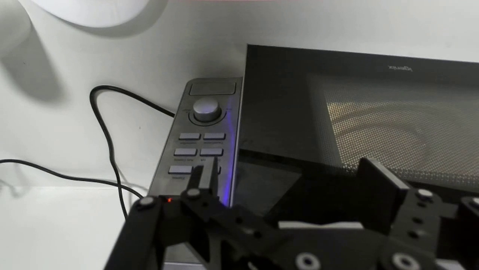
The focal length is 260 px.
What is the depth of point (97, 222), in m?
0.567
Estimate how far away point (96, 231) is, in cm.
55.4
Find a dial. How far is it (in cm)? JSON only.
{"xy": [207, 110], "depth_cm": 29.1}
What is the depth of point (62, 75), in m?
0.392
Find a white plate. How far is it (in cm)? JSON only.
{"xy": [92, 13], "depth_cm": 31.8}
